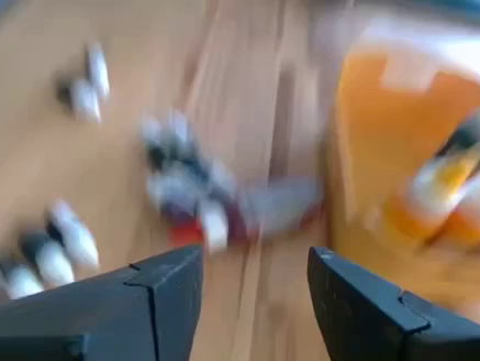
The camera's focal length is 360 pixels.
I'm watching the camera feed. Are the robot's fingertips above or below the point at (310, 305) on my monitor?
The robot's fingertips appear above the point at (310, 305) in the image.
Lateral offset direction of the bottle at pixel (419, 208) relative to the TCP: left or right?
Easy: right.
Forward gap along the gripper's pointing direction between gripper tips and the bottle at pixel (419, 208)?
Around 94mm to go.
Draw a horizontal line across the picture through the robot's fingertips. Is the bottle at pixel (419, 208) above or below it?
In the picture, the bottle at pixel (419, 208) is above the robot's fingertips.
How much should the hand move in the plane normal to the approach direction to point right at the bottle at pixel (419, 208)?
You'd move 100mm right and 22mm down.
